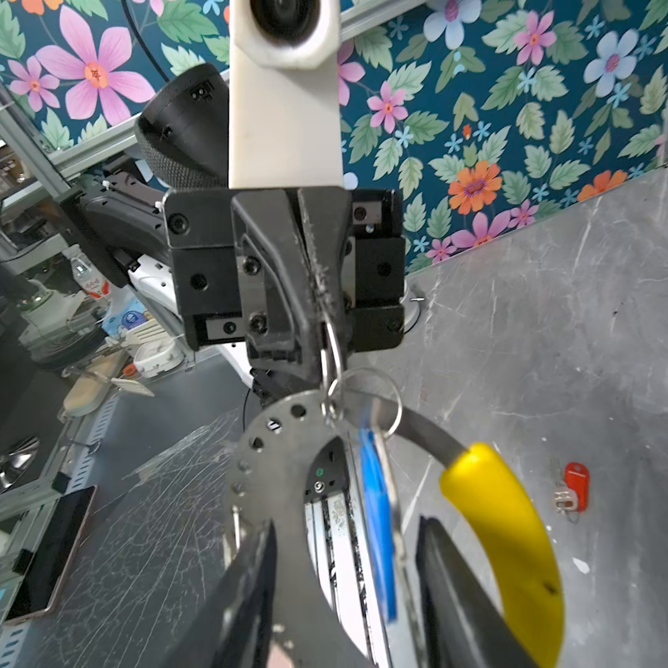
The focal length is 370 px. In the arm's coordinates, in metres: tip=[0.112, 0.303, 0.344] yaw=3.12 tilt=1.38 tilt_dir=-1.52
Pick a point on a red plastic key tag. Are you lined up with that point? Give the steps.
Red plastic key tag: pixel (575, 479)
Going straight down, the gripper lands: below the image
Offset right in the image ≈ 0.137 m
Offset up in the image ≈ 0.161 m
Image right, in the arm's axes = (cos(yaw), sin(yaw)) = (cos(3.12), sin(3.12)) = (-1.000, 0.022)
Image up, in the arm's axes = (-sin(yaw), cos(yaw)) = (-0.022, -1.000)
Move = offset right × image right + offset up × image up = 0.137 × (-1.000, 0.022) + 0.161 × (-0.022, -1.000) = (-0.141, -0.158) m
Target = tip + move = (0.112, 0.303) + (-0.141, -0.158) = (-0.029, 0.145) m
Length of the move = √((-0.141)² + (-0.158)²) = 0.212 m
Lined up (within 0.02 m)? 0.212 ≥ 0.02, so no
